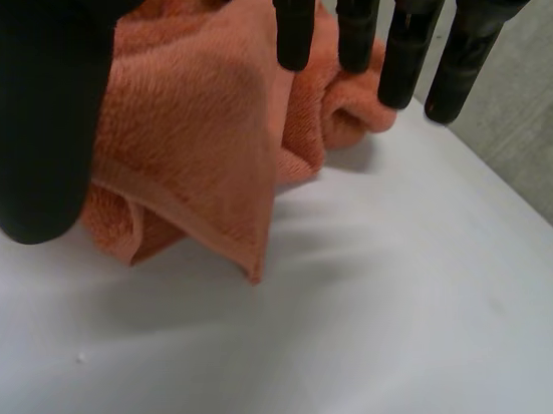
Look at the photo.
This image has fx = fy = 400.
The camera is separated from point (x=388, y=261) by 333 mm.
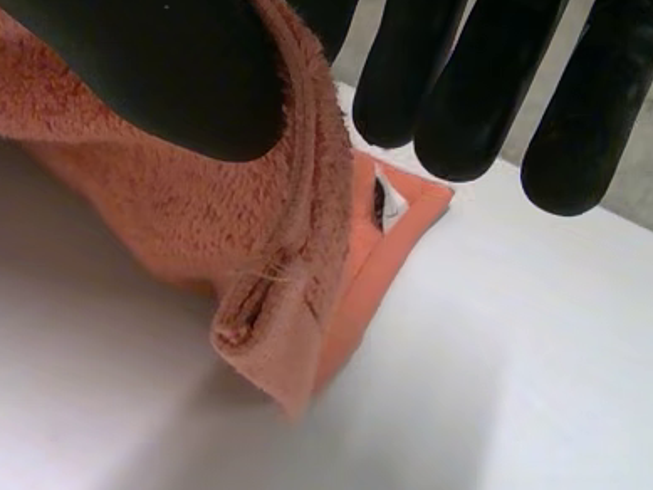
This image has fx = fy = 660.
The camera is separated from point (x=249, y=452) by 207 mm.
